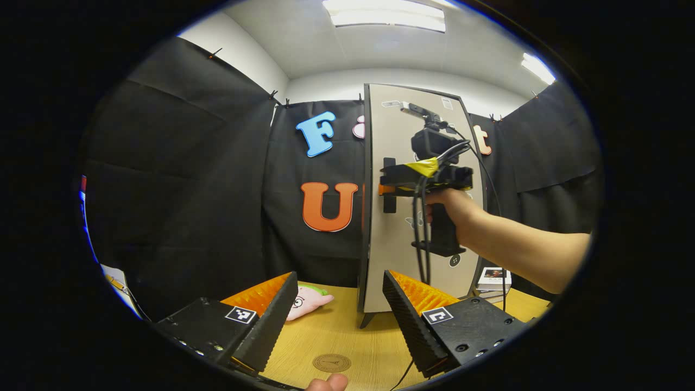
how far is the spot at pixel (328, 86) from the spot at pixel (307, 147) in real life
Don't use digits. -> One hundred sixteen centimetres.
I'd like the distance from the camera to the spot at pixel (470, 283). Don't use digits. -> Forty centimetres.
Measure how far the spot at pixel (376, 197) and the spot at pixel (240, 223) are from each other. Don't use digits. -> Seventy-three centimetres.
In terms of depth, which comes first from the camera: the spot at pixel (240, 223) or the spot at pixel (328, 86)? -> The spot at pixel (240, 223).
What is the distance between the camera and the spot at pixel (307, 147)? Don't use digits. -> One hundred one centimetres.
